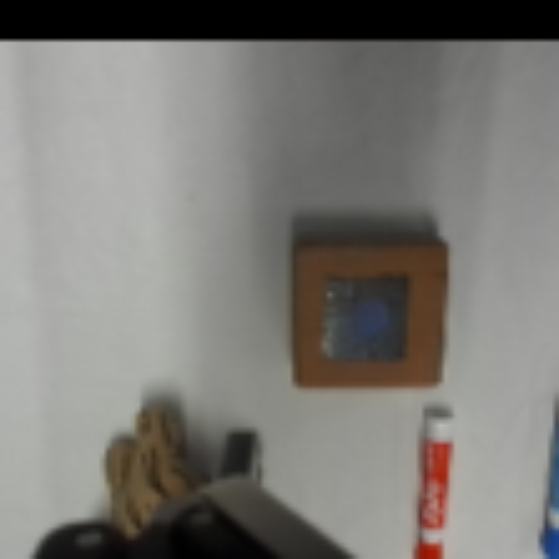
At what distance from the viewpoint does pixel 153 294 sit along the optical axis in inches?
15.60

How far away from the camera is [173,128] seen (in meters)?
0.382

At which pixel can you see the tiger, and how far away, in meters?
(143, 475), 0.378 meters

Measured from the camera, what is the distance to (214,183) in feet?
1.266

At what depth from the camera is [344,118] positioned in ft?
1.247

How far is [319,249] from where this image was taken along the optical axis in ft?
1.177

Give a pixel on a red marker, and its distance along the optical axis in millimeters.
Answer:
(435, 491), 399 millimeters

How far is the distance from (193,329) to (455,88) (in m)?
0.218

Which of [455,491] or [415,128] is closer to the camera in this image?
[415,128]

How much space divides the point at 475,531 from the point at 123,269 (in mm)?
308

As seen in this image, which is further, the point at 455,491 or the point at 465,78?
the point at 455,491

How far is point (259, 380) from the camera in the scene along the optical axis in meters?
0.405

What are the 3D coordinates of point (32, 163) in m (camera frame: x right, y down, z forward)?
(-0.148, -0.068, 0.385)

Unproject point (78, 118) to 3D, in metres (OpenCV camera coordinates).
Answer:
(-0.119, -0.094, 0.381)

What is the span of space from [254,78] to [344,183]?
0.081 meters

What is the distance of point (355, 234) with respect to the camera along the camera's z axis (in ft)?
1.278

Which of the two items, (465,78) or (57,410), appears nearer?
(465,78)

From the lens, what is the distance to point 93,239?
39.2cm

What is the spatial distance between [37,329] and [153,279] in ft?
0.275
